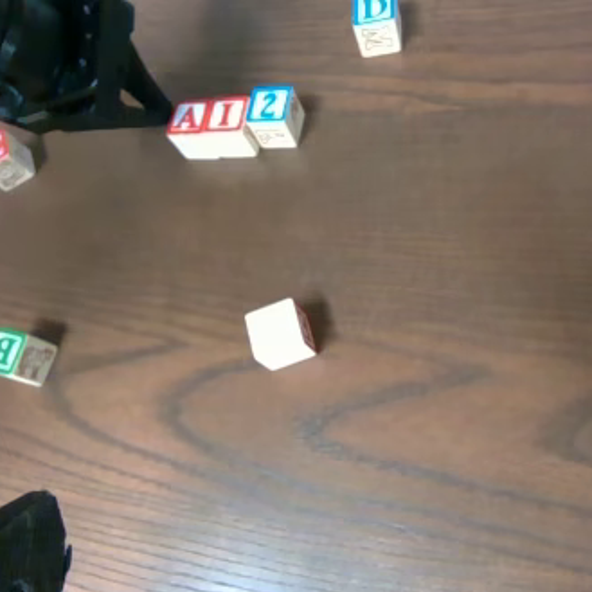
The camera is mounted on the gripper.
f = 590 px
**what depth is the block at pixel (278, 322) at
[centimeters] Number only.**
34.1

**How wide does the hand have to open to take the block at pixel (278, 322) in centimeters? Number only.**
3.4

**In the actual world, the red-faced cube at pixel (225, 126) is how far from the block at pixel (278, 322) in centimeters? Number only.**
15.4

